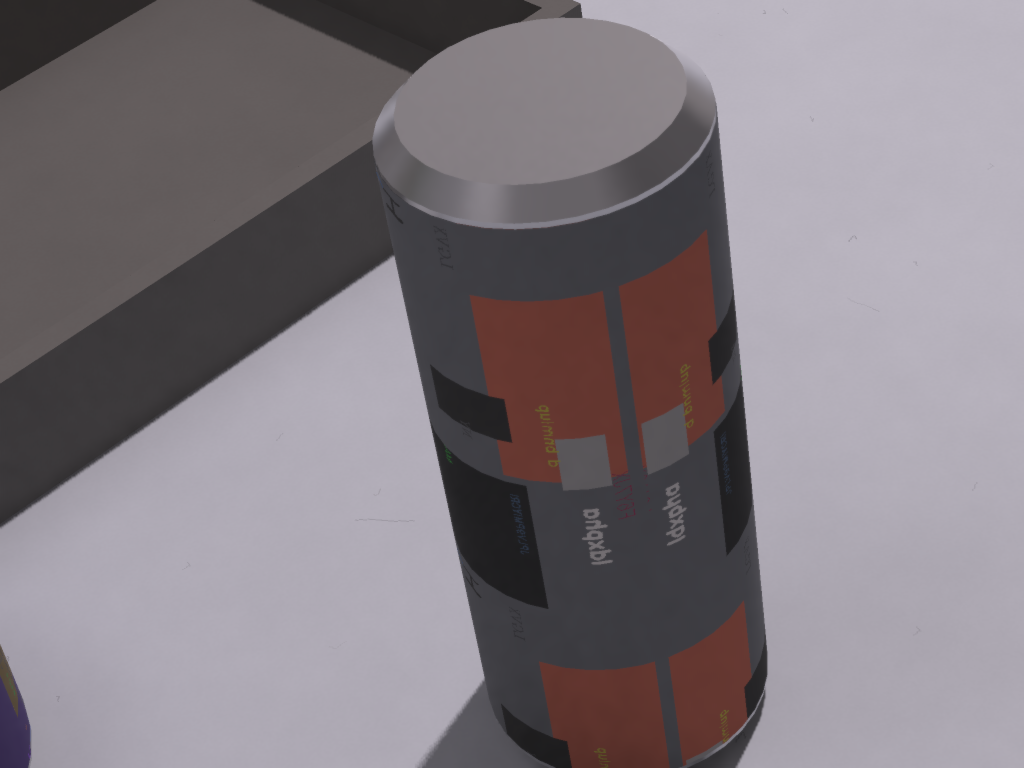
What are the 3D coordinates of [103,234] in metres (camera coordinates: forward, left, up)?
(0.563, 0.102, 0.037)

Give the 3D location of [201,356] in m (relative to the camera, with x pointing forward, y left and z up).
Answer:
(0.514, 0.070, 0.006)

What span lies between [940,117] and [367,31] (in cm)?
16.1

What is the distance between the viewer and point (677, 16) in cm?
60.9

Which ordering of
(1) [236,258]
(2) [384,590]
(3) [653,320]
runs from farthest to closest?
(1) [236,258] → (2) [384,590] → (3) [653,320]

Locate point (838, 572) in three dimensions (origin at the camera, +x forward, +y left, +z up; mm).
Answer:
(446, -64, -37)

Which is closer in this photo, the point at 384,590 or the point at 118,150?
the point at 384,590

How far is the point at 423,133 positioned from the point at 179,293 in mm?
172

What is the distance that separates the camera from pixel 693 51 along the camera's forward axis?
23.42 inches

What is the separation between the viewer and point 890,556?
44.7 cm

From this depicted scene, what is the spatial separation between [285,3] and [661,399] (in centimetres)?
31.6

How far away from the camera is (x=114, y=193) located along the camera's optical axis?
576 millimetres

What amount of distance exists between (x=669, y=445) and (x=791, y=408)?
0.129 metres

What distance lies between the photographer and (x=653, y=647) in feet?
1.268

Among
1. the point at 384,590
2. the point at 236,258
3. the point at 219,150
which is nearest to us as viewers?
the point at 384,590

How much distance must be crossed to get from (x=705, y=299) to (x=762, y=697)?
10.4 centimetres

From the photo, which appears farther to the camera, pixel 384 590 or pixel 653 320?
pixel 384 590

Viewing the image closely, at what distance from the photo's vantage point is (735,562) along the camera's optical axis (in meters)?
0.389

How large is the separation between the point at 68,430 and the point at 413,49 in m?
0.168

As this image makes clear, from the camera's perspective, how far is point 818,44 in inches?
23.20

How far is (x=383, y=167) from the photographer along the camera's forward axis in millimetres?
342

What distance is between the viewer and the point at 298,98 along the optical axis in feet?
1.962
